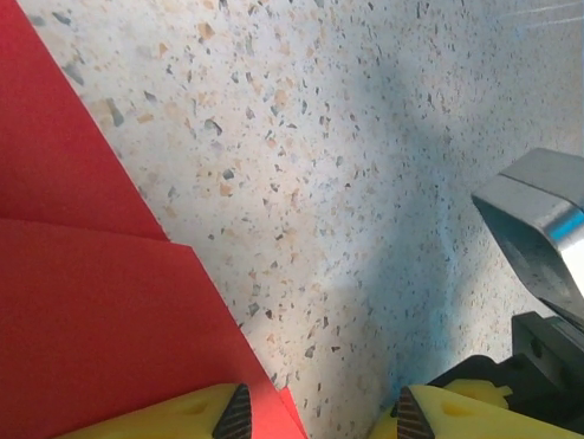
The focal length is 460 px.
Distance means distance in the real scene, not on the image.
[INFO] the spot at (96, 187) distance from the spot at (357, 121): 3.4 inches
[INFO] camera depth of the spot at (167, 154): 3.6 inches
[INFO] the spot at (482, 188)/the spot at (524, 330) closer to camera: The spot at (482, 188)
[INFO] distance from camera to the spot at (357, 121): 5.5 inches
[INFO] the spot at (96, 187) z-depth: 3.1 inches
[INFO] sensor-to-spot at (542, 85) distance: 12.7 inches
[INFO] the spot at (402, 396) distance from lens: 3.3 inches
